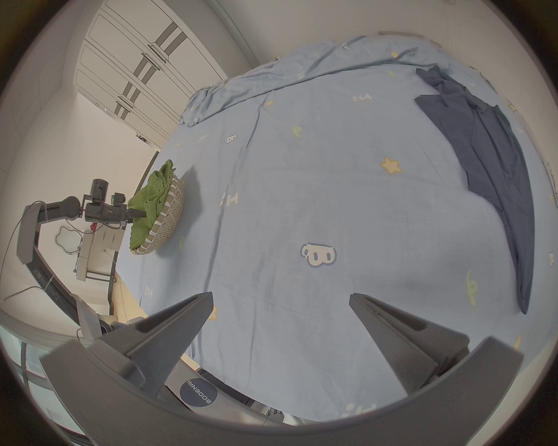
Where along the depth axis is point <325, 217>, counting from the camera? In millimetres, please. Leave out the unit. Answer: 232
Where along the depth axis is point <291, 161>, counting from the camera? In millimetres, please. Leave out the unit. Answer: 300
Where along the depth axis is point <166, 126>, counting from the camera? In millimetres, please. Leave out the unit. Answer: 1295
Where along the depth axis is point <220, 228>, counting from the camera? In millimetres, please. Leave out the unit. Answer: 318
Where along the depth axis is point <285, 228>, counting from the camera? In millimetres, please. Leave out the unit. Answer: 254
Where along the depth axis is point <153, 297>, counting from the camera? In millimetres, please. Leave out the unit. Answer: 350
